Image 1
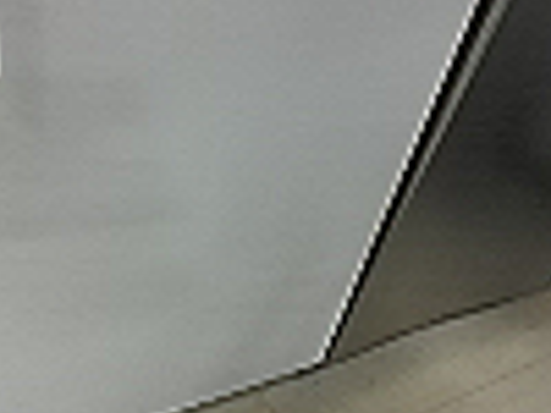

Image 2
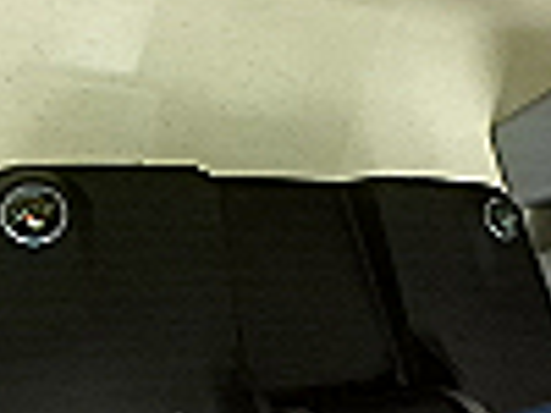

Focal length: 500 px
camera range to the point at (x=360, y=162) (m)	0.974
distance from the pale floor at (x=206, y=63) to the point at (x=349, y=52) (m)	0.318
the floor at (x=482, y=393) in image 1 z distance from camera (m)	0.923
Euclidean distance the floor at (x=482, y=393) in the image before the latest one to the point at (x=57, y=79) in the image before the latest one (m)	0.900
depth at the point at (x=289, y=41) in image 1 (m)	0.407
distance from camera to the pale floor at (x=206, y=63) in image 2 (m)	0.903
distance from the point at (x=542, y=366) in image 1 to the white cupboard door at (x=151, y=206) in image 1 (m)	0.932
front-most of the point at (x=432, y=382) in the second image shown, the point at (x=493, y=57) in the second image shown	point at (x=432, y=382) in the second image shown
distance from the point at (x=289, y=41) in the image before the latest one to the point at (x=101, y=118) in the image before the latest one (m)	0.160
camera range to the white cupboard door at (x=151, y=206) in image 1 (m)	0.430
